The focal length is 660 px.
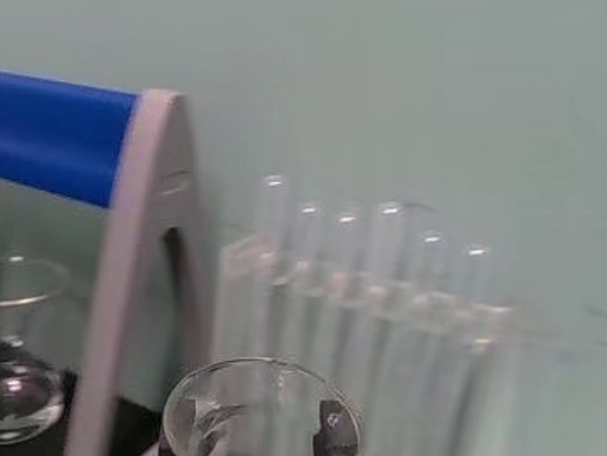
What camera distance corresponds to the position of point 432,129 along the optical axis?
0.39m

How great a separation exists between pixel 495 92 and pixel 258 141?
0.497 ft

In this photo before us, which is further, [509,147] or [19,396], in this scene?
[19,396]

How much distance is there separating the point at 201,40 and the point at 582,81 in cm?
23.4

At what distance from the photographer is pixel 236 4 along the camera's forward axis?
421mm

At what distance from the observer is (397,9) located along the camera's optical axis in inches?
14.87

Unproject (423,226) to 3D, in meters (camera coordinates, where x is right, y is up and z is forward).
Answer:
(0.070, 0.001, 0.401)

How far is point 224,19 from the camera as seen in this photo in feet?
1.40

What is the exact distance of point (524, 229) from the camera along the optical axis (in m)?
0.38

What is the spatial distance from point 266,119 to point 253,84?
2.5 cm

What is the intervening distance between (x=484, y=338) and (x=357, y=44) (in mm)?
181

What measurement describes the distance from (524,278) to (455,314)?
51mm

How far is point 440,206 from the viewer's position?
15.50 inches

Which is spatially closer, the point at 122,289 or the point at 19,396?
the point at 122,289

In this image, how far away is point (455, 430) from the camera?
422mm

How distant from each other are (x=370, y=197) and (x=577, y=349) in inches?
5.58

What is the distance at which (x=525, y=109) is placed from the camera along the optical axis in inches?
14.22

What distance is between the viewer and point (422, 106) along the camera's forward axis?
385mm

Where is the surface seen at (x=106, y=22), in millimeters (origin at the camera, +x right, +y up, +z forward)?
(-146, 153, 471)

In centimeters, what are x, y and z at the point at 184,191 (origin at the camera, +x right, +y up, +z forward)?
(-7.1, 2.2, 38.7)
